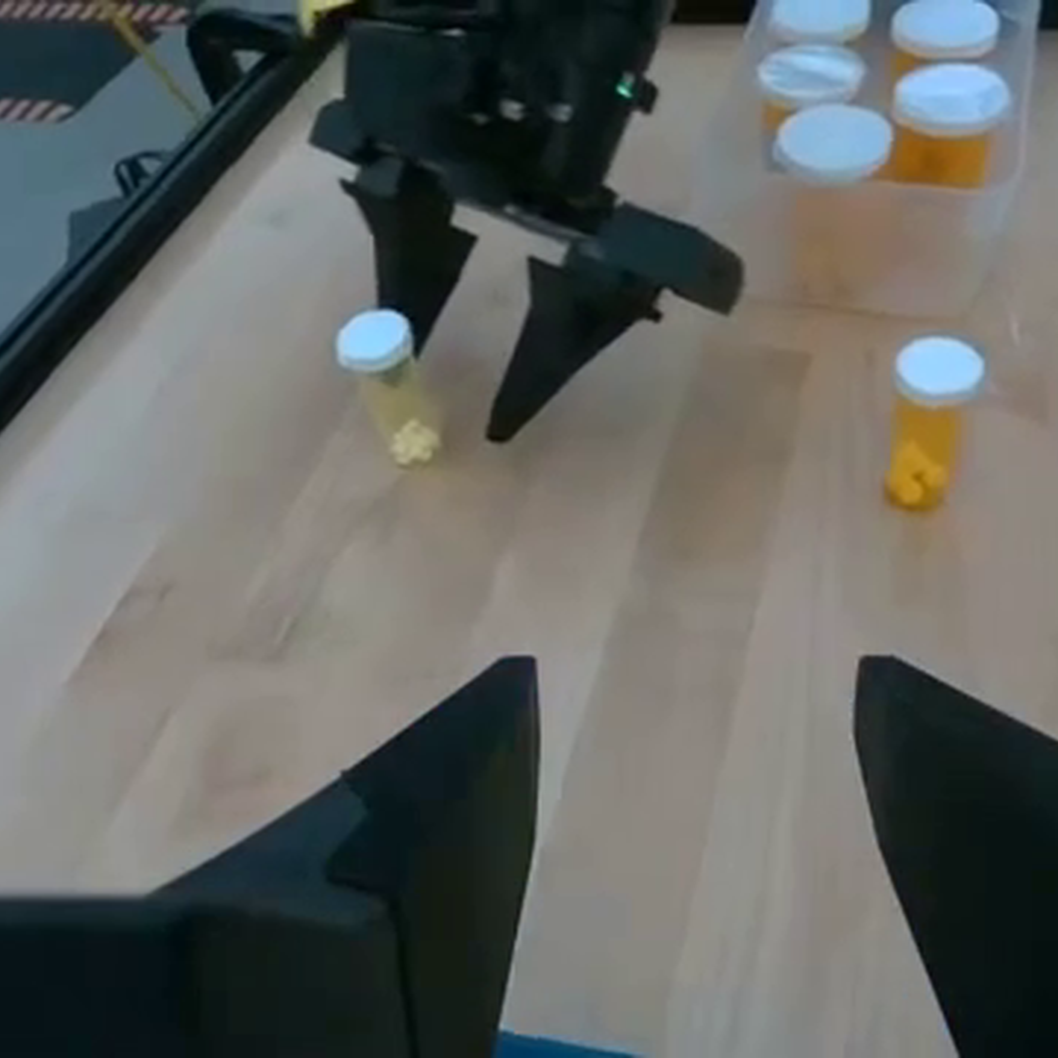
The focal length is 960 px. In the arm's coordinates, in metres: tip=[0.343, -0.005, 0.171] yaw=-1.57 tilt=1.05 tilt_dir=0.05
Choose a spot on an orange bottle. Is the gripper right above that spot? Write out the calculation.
Orange bottle: pixel (930, 418)
Spot straight below the gripper: (718, 1050)
Offset right in the picture ≈ 0.080 m
Offset up in the picture ≈ 0.170 m
Picture right, in the arm's axes = (cos(yaw), sin(yaw)) = (cos(-1.57), sin(-1.57)) = (0.001, -1.000)
Picture up, in the arm's axes = (-sin(yaw), cos(yaw)) = (1.000, 0.001)
Move = offset right × picture right + offset up × picture up = 0.080 × (0.001, -1.000) + 0.170 × (1.000, 0.001) = (0.170, -0.080) m
Goal = tip + move = (0.343, -0.005) + (0.170, -0.080) = (0.513, -0.085) m
Distance to move = √(0.170² + (-0.080)²) = 0.188 m
Lined up (within 0.02 m)? 0.188 ≥ 0.02, so no
